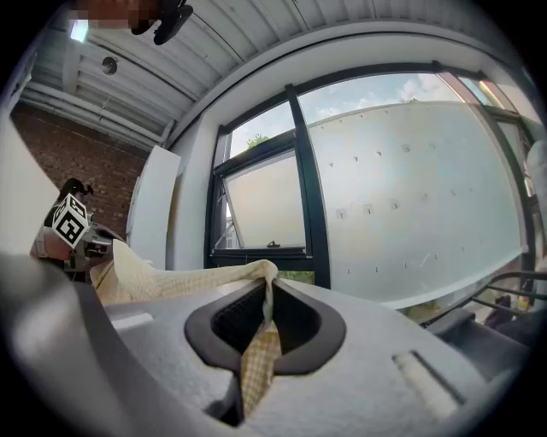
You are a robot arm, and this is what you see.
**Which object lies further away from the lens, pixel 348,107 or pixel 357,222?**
pixel 348,107

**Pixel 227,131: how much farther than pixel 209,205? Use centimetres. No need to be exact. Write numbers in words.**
twenty-seven centimetres

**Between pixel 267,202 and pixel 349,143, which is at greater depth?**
pixel 267,202

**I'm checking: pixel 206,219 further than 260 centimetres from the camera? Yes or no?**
no

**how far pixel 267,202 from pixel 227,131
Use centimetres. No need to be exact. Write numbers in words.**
one hundred thirteen centimetres

